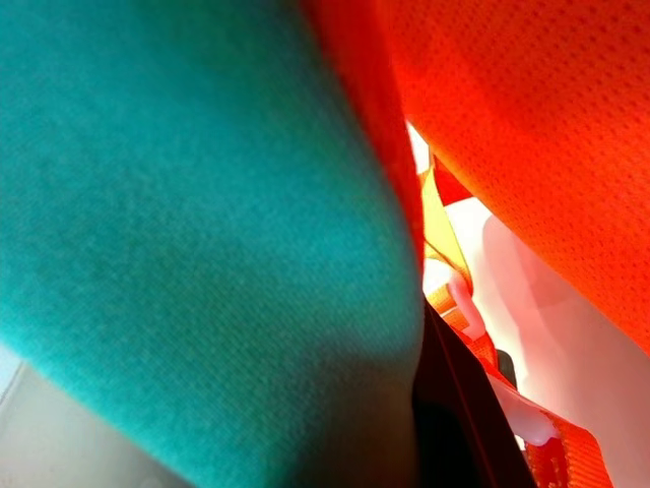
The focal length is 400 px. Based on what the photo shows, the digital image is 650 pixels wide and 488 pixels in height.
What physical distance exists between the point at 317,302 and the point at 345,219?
0.040 ft

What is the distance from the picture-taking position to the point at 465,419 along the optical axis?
0.060m

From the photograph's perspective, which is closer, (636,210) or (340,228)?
(340,228)

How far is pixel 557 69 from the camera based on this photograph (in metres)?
0.081

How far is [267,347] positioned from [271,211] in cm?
1.8

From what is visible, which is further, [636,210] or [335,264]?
[636,210]

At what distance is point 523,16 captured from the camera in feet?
0.263

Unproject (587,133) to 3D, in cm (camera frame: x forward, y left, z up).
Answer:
(8.5, -5.8, 2.4)

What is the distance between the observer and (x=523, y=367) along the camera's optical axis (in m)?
0.189

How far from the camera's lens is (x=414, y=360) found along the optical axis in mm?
65

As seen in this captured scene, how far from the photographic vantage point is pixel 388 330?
6.0 cm

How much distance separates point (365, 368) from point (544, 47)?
72 mm

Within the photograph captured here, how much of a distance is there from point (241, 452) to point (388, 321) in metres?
0.028

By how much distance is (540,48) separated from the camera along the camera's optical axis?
80 mm

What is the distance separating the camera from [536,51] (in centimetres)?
8.1

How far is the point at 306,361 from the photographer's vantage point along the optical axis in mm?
56

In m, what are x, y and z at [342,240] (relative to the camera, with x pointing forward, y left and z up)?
(0.056, -0.003, 0.000)

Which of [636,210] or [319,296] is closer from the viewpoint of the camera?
[319,296]

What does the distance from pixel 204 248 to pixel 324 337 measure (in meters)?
0.021

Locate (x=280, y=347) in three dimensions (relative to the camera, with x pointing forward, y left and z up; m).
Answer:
(0.055, 0.005, -0.014)
